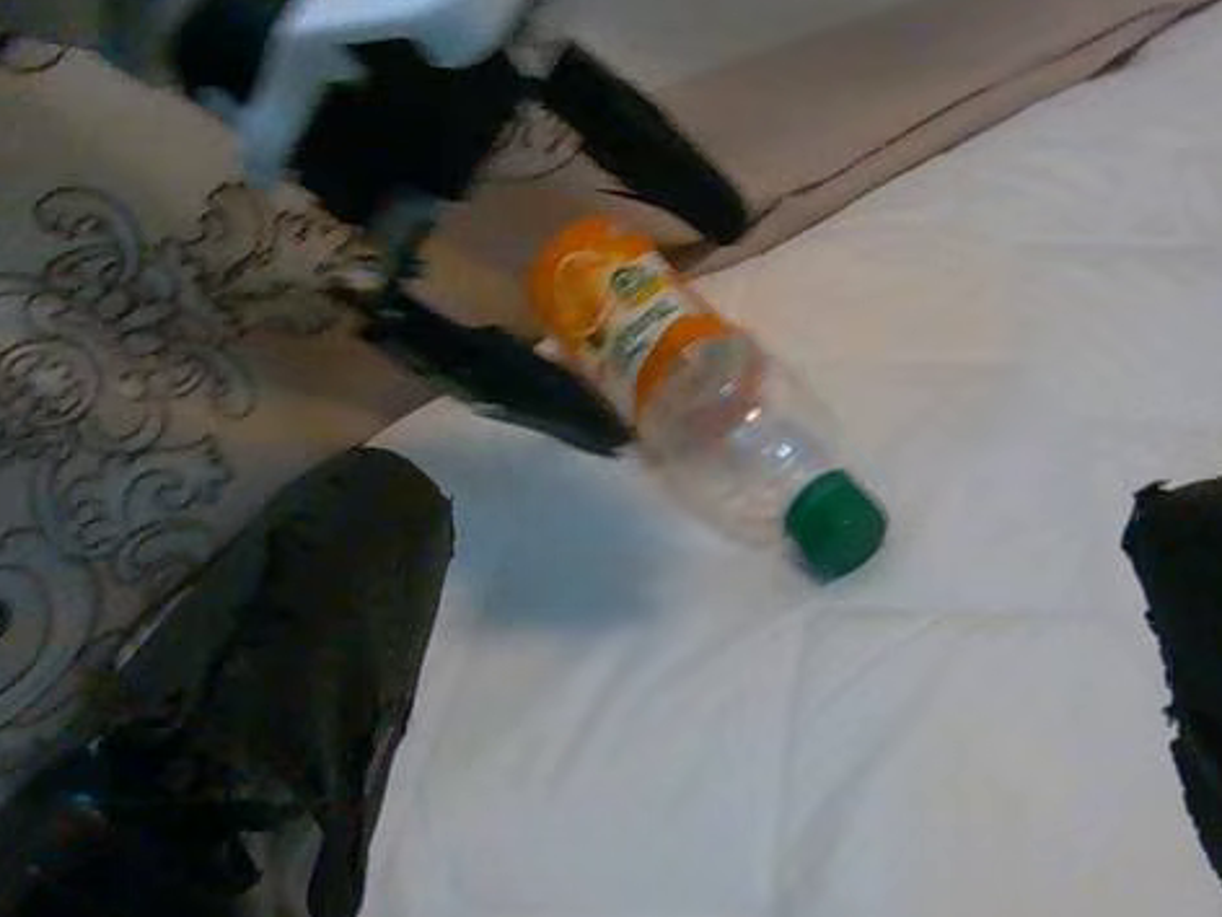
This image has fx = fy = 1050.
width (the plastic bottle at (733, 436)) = 6 centimeters
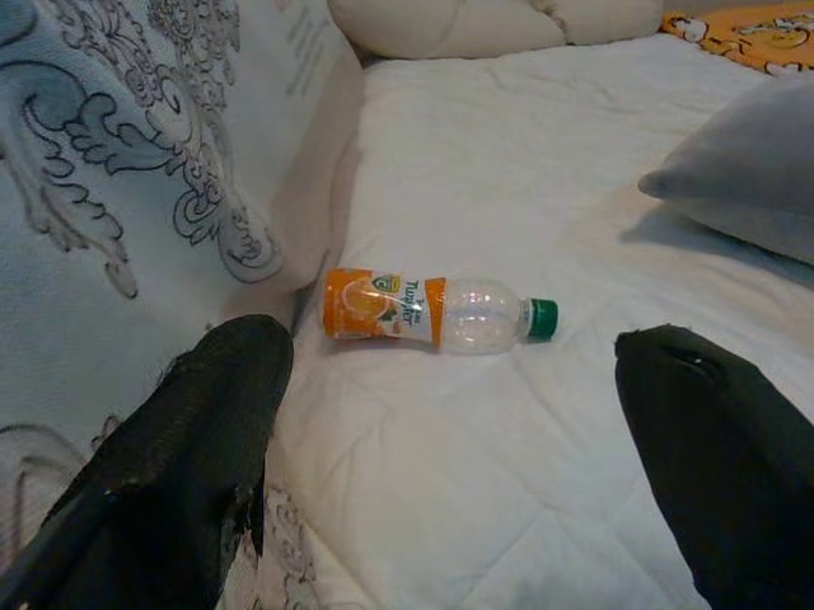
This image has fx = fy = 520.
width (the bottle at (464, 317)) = 5 centimeters
